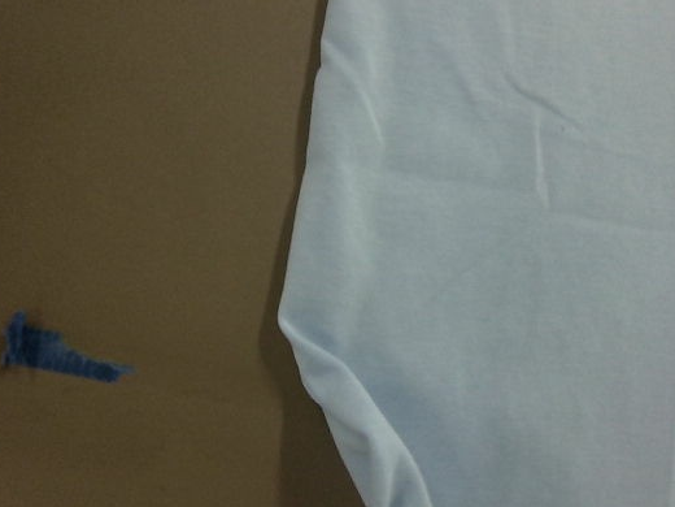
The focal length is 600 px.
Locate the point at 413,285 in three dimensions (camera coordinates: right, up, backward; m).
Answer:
(0.023, -0.010, -0.185)

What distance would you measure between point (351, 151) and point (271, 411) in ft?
0.263

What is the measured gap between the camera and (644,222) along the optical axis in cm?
20.6

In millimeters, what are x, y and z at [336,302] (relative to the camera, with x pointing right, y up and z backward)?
(0, -14, -178)

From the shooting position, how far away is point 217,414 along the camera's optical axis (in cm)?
16.8

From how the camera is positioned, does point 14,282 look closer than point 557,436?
Yes

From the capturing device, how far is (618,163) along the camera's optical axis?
0.206 metres

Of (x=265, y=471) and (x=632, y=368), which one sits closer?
(x=265, y=471)

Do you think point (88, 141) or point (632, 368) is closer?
point (88, 141)

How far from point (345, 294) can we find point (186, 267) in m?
0.047

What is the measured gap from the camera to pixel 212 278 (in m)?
0.172

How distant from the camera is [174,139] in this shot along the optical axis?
0.571 ft

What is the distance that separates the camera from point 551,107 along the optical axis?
0.203 metres

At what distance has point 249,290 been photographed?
0.174 m

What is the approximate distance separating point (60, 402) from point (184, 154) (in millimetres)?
75

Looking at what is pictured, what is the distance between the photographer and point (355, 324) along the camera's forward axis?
0.587ft

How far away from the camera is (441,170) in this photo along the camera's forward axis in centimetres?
19.1

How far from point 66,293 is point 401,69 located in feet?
0.394

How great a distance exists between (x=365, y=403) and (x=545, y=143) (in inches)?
4.11

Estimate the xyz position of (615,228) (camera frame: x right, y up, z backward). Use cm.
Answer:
(9.3, 0.9, -20.3)

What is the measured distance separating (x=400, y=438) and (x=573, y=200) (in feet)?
0.315
